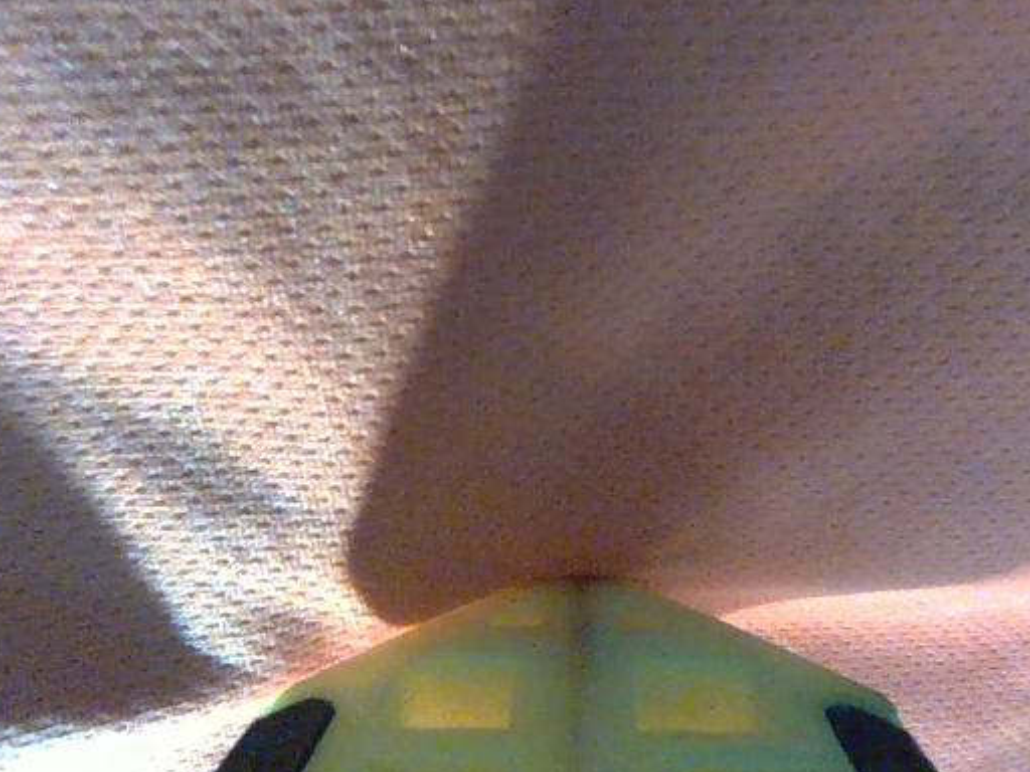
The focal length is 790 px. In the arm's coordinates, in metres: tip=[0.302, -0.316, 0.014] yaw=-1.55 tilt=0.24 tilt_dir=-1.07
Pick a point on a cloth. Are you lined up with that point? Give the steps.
Cloth: at (425, 232)
Spot straight below the gripper: (575, 620)
Error right in the image ~ -0.015 m
Error up in the image ~ 0.048 m
Image right, in the arm's axes = (cos(yaw), sin(yaw)) = (cos(-1.55), sin(-1.55)) = (0.021, -1.000)
Image up, in the arm's axes = (-sin(yaw), cos(yaw)) = (1.000, 0.021)
Move = error right * image right + error up * image up = -0.015 * (0.021, -1.000) + 0.048 * (1.000, 0.021) = (0.048, 0.016) m
Goal = tip + move = (0.302, -0.316) + (0.048, 0.016) = (0.350, -0.300) m
Length of the move = sqrt(0.048**2 + 0.016**2) = 0.051 m
Lined up (within 0.02 m)? 0.051 >= 0.02, so no
